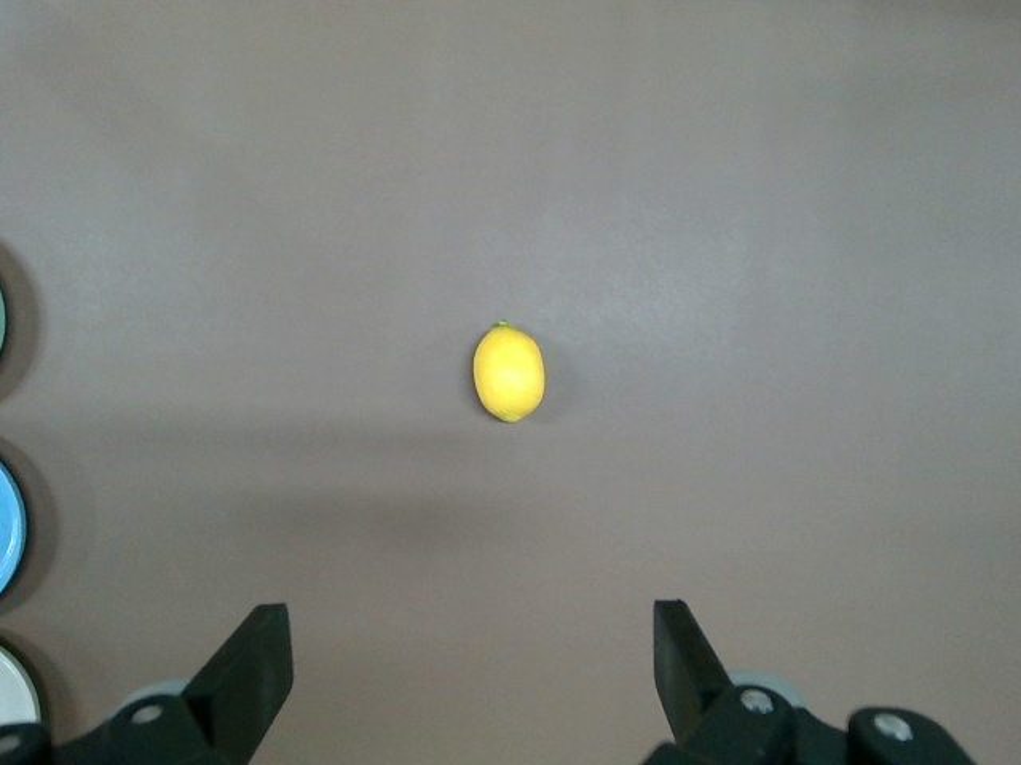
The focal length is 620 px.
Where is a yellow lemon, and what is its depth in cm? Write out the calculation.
Position in the image: (508, 373)
Endpoints: (509, 324), (509, 421)
Size in pixels = 421 - 324 = 97 px
Actual size: about 8.7 cm
Distance = focal length * actual size / size in pixels = 620 * 8.7 / 97 = 55.6 cm
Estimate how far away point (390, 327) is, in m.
0.594
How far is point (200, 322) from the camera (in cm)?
59.5
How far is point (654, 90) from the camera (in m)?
0.577
